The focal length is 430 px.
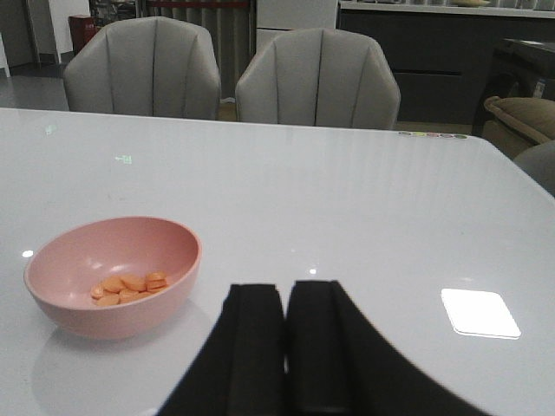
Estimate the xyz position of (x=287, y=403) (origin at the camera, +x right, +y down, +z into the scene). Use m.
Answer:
(0.002, 0.039, 0.081)

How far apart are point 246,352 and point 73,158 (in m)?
0.69

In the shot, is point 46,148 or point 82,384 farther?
point 46,148

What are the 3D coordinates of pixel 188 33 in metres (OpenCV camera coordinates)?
(-0.270, -0.516, 1.345)

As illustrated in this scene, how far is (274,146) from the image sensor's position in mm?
783

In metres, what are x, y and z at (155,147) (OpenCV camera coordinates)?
(-0.210, -0.089, 0.755)

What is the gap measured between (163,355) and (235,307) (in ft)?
0.86

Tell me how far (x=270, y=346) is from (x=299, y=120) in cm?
128.5

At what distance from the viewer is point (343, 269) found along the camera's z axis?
0.45m

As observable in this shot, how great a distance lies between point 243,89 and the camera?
1.24m

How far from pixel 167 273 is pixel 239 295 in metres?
0.31

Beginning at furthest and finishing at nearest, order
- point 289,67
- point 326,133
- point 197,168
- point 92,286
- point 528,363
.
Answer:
1. point 289,67
2. point 326,133
3. point 197,168
4. point 92,286
5. point 528,363

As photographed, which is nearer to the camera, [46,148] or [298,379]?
[298,379]

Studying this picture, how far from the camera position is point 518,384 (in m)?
0.32

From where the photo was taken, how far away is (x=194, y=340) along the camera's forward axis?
1.149 ft

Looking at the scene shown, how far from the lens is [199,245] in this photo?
0.37 m

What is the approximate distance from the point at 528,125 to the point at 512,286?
3.734 feet

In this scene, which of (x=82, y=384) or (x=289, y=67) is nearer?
(x=82, y=384)

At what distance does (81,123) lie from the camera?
0.86 meters

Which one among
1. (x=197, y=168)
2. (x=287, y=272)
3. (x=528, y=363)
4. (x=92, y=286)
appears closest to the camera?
(x=528, y=363)

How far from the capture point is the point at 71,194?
1.902 feet

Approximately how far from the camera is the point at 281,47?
1.30m

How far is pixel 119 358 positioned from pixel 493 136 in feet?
5.05
